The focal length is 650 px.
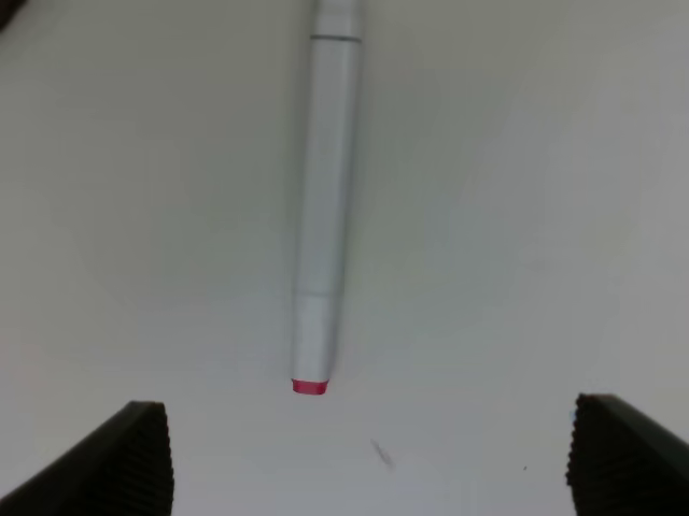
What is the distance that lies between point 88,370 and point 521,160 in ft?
0.551

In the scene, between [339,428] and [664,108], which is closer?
[664,108]

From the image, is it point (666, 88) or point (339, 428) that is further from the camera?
point (339, 428)

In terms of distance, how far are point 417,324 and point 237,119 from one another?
0.091 m

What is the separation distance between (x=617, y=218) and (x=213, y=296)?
0.136m

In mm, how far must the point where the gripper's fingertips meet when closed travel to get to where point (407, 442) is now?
116

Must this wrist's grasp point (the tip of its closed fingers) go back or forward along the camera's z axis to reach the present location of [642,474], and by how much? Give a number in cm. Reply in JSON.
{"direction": "back", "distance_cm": 2.7}

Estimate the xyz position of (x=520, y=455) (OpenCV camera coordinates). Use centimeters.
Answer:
(5.9, 6.8, 23.0)

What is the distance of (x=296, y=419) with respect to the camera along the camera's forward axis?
0.235m

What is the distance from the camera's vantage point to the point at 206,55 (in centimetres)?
21.1

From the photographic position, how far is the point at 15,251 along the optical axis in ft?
0.759

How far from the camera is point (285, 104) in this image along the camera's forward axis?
0.691 ft

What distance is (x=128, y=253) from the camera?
0.227 m

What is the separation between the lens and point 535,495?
0.233 m

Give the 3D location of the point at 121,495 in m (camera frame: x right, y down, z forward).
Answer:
(-0.035, 0.036, 0.100)

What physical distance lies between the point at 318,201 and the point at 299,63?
0.044m

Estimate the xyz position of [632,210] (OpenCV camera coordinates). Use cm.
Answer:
(9.0, -1.6, 20.9)

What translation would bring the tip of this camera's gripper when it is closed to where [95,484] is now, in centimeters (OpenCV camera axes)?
(-3.9, 0.1, -3.2)

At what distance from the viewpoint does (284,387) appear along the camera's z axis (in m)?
0.231

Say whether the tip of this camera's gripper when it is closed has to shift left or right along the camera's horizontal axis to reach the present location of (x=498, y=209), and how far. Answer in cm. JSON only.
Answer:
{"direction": "right", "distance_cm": 4.5}

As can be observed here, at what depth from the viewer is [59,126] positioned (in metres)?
0.221

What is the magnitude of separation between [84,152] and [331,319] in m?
0.101

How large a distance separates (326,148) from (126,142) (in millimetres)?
67

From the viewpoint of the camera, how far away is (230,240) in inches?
8.73
